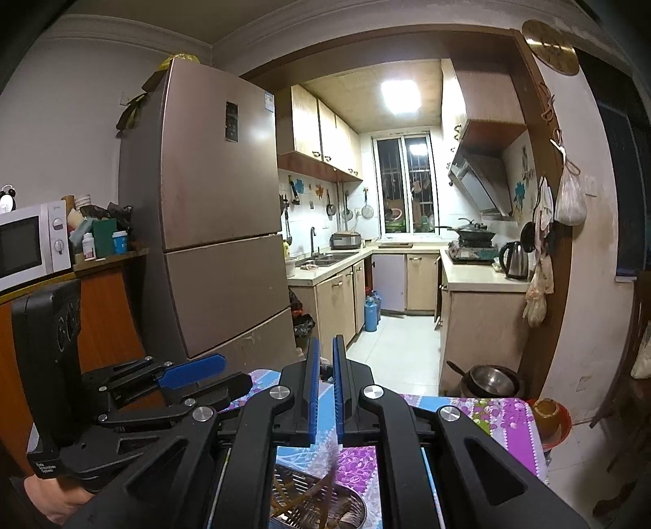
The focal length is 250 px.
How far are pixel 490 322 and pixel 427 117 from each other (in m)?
2.409

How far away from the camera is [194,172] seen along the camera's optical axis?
672 millimetres

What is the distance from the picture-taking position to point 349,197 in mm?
3169

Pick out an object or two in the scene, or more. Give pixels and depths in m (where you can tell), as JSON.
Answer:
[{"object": "holder", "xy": [301, 488]}, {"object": "microwave", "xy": [29, 243]}, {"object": "tall fridge", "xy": [212, 203], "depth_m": 0.750}, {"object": "steel pot", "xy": [492, 380], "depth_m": 1.065}]

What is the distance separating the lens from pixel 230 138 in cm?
77.1

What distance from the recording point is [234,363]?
848mm

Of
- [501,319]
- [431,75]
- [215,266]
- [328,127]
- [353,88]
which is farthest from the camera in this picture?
[328,127]

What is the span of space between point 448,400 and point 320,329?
1.186m

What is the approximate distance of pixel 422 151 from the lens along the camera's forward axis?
9.082 feet

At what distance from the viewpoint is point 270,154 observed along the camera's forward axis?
98.1 cm

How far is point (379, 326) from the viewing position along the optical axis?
262.1 centimetres

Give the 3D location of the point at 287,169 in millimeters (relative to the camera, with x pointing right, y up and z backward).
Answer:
(-345, 993, -2155)

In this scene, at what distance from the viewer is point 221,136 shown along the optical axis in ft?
2.419

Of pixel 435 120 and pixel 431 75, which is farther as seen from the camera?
pixel 435 120

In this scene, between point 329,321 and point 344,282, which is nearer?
point 329,321

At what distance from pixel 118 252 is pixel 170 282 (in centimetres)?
26.4

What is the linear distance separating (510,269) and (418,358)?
1.081m

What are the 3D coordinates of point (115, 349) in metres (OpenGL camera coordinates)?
(-0.749, -0.260, -0.639)
